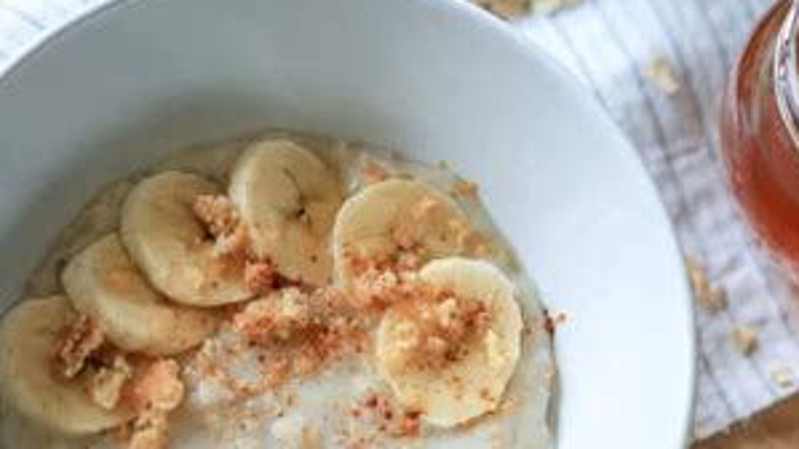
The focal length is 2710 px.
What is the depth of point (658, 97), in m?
0.566
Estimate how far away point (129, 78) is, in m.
0.512
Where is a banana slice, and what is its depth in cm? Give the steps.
Pixel: (452, 340)
Endpoints: (426, 418), (482, 260)
Size in the image = sqrt((482 - 426)^2 + (418 - 260)^2) = 168 px
Real size: about 3.1 cm
Depth = focal length * real size / size in the image = 2710 * 3.1 / 168 = 50.0 cm
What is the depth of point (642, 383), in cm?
49.9
